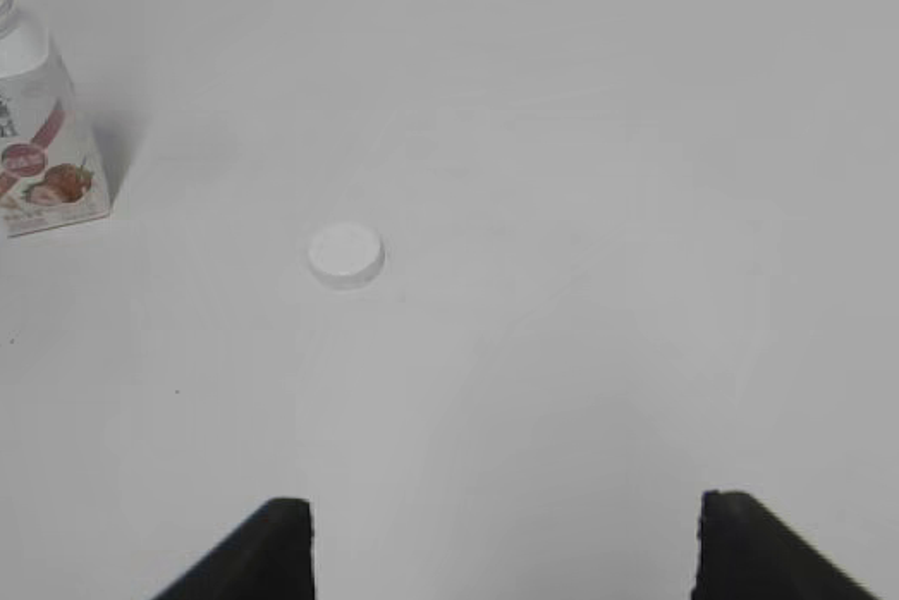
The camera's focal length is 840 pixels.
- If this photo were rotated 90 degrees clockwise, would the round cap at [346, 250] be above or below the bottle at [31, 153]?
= below
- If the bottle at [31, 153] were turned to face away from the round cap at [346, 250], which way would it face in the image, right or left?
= left
